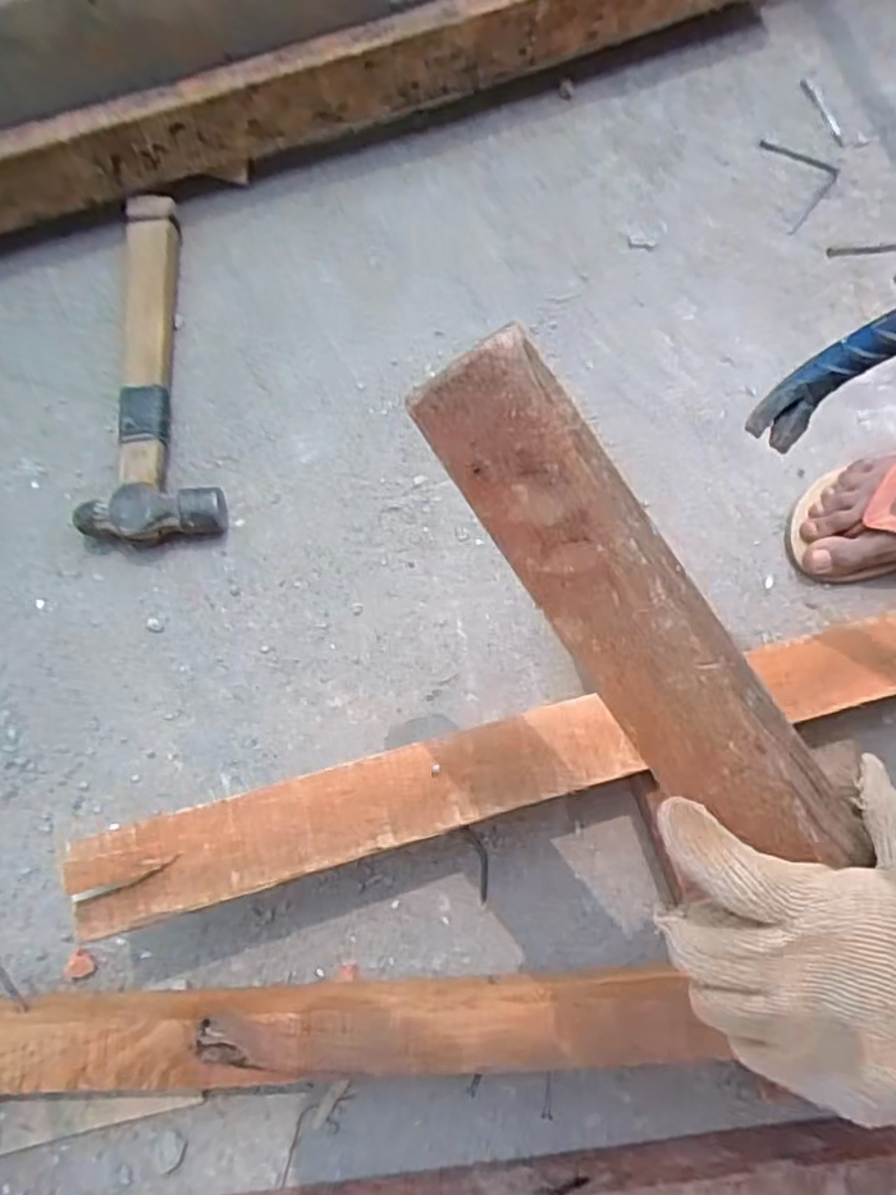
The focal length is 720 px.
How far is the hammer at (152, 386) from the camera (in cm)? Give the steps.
Edge pixels: (152, 195), (149, 544)
Physical size across the line of sight ≈ 28.2 cm
Apparent size = √((152 − 149)² + (544 − 195)²) = 349 px
Distance = focal length × physical size ÷ apparent size = 720 × 28.2 ÷ 349 = 58.2 cm
